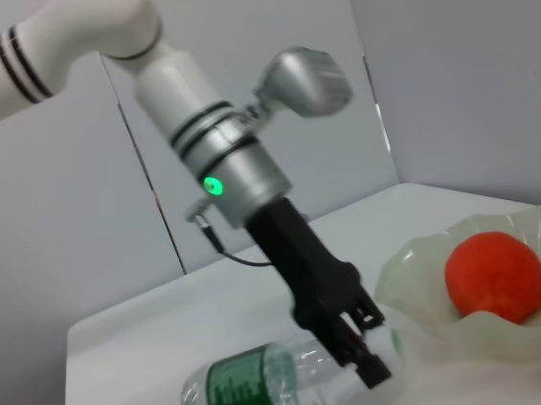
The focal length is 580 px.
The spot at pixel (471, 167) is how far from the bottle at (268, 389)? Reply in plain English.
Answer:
Roughly 53.6 centimeters.
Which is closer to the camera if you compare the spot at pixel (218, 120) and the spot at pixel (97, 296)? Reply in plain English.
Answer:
The spot at pixel (218, 120) is closest.
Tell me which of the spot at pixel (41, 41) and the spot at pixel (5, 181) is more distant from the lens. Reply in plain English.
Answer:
The spot at pixel (5, 181) sits farther back.
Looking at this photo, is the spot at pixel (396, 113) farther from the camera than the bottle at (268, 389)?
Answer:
Yes
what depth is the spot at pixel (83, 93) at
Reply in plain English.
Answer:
86.5 centimeters from the camera.
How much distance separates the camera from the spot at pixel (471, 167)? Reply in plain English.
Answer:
83.6 centimeters from the camera.
